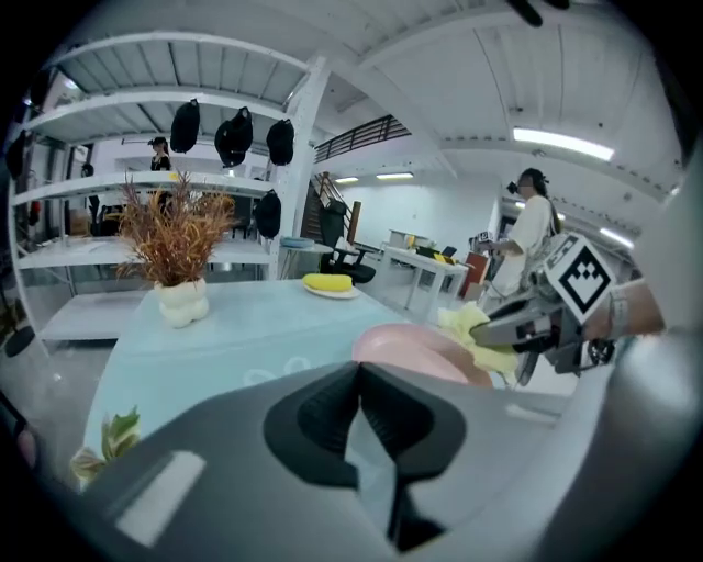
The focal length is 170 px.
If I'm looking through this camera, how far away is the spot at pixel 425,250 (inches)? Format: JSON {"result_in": 58.6}
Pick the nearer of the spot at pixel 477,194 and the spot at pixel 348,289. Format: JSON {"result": "spot at pixel 348,289"}
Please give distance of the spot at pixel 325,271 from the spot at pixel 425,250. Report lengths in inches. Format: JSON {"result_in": 39.7}
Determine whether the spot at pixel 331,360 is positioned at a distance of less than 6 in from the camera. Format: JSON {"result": false}
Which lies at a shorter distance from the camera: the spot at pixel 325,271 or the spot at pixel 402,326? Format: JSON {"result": "spot at pixel 402,326"}
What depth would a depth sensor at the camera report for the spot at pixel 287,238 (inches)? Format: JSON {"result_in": 42.3}
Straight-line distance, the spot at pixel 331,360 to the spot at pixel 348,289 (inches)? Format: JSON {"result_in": 12.0}
